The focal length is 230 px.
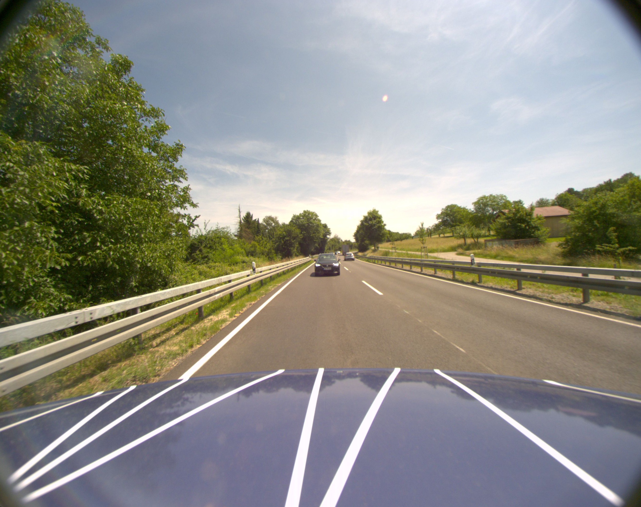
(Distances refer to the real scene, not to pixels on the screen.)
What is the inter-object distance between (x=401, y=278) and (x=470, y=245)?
34826mm

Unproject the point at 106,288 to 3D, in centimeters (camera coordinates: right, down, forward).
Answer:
(-772, 115, 807)

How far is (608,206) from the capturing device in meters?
17.2

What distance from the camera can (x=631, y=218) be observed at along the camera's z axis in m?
16.1

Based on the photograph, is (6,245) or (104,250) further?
(104,250)

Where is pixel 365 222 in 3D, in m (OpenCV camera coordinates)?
(10.44, -7.95, 53.74)

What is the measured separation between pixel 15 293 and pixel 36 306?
0.66m

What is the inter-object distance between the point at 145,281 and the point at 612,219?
102 ft

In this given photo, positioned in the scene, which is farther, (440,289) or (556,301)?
(440,289)

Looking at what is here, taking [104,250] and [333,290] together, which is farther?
[333,290]

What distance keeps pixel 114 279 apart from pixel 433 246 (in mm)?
46968

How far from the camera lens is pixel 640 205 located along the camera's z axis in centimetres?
1696

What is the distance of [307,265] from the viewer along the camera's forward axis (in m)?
29.4

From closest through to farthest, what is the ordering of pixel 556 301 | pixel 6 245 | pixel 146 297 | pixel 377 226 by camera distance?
1. pixel 6 245
2. pixel 556 301
3. pixel 146 297
4. pixel 377 226

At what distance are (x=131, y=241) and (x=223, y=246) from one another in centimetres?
2073

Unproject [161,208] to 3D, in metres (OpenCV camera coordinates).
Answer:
(-7.42, -2.20, 10.43)

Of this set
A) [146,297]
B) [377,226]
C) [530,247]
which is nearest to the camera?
[146,297]

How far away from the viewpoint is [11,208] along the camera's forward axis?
15.0 ft

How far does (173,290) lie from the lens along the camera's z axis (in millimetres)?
12589

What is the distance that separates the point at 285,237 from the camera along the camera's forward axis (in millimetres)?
47012

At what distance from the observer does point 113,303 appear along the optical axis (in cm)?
860

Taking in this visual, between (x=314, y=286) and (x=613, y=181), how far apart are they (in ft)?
389

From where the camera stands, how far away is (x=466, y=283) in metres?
11.1
